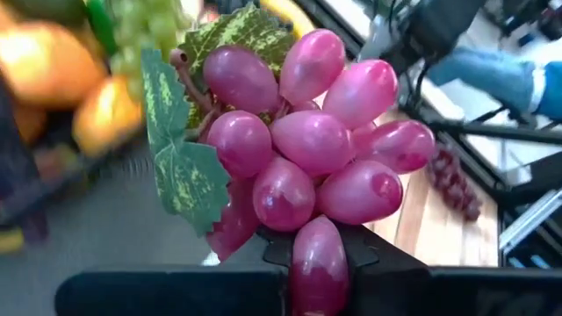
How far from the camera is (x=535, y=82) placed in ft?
1.316

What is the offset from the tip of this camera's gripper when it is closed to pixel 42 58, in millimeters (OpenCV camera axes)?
(-168, -86, 75)

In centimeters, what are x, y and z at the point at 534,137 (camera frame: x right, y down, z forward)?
(40.9, -3.8, 45.7)

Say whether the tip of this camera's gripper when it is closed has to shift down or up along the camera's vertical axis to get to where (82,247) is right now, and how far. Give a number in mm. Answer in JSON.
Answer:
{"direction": "down", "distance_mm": 48}

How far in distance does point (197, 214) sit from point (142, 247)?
0.180 metres

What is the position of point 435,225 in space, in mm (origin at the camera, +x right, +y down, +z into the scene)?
(240, 102, 446)

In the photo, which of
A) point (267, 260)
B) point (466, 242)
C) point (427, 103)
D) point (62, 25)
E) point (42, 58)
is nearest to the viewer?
point (267, 260)

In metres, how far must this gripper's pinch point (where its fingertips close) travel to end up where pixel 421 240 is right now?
0.376

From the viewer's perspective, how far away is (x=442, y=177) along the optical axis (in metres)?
0.472

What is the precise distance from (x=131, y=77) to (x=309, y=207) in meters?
0.195

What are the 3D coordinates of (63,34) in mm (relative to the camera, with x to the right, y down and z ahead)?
(-151, -87, 194)

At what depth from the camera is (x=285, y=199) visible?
0.256 feet

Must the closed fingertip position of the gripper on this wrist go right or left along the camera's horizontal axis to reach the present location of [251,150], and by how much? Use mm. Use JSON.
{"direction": "left", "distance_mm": 19}

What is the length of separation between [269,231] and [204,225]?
0.029 m

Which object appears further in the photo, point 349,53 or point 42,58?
point 349,53

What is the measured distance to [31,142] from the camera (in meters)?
0.207

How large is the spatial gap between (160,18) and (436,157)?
455 millimetres

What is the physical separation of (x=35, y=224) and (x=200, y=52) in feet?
0.684

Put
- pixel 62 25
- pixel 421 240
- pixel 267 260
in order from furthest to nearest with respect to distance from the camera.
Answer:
pixel 421 240
pixel 62 25
pixel 267 260

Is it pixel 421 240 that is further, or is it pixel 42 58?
pixel 421 240

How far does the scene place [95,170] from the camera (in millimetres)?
244

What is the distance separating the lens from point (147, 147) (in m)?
0.274

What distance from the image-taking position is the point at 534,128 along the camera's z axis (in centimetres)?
45.8

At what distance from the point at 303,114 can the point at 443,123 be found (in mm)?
523

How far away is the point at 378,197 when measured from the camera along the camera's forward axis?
0.263 feet

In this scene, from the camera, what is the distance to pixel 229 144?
8.3 centimetres
